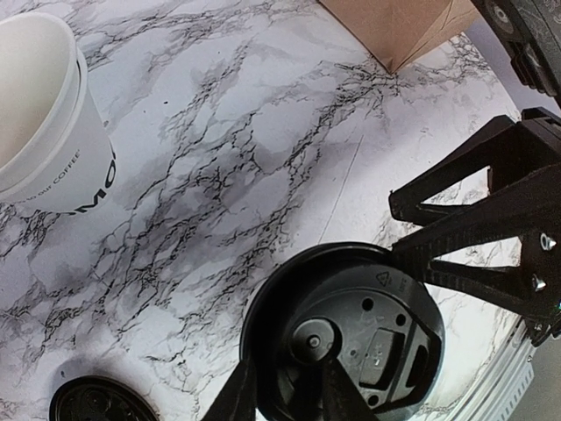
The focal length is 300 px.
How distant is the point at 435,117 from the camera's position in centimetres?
29.2

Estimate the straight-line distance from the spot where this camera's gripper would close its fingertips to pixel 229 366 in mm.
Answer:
124

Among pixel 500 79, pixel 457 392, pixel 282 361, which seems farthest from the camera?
pixel 500 79

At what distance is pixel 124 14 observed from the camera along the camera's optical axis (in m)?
0.220

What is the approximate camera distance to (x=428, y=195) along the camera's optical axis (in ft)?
0.449

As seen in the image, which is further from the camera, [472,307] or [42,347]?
[472,307]

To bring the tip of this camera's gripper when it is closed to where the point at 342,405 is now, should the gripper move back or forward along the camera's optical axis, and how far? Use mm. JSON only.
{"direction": "back", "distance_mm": 29}

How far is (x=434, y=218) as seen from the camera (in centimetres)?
14.3

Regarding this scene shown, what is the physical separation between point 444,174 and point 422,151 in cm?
16.8

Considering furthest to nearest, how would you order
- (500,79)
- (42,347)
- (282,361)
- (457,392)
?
1. (500,79)
2. (457,392)
3. (42,347)
4. (282,361)

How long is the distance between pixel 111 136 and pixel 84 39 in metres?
0.121

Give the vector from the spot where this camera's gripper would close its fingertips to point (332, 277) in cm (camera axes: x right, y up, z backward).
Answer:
(1.5, 3.2, -0.6)

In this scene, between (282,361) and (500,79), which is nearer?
(282,361)

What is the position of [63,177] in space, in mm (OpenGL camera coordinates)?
(-105, 18, -113)

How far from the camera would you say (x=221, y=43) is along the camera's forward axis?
240 mm

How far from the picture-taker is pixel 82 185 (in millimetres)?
138

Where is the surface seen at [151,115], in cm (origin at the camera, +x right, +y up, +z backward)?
(-10.8, 8.1, -21.2)

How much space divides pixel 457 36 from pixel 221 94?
38.7cm

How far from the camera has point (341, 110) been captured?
0.848 feet

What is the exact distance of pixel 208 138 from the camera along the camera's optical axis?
0.222 metres

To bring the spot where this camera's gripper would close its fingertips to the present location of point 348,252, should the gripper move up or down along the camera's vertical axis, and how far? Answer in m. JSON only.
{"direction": "up", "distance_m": 0.039}

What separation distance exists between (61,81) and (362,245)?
0.135 meters

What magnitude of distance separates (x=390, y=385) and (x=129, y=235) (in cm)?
18.8

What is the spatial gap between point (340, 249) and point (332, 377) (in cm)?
5.0

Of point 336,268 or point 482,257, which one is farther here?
point 482,257

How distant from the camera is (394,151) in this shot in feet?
0.873

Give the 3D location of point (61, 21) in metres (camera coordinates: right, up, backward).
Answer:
(-0.096, 0.083, -0.082)
